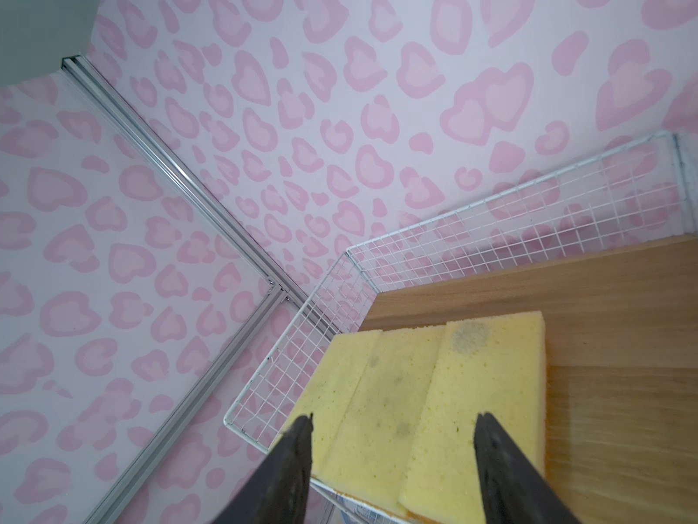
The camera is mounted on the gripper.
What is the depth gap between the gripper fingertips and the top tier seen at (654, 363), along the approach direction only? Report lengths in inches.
2.1
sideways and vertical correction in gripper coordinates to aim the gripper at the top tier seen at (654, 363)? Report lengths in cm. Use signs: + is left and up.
(-13.5, -2.3)
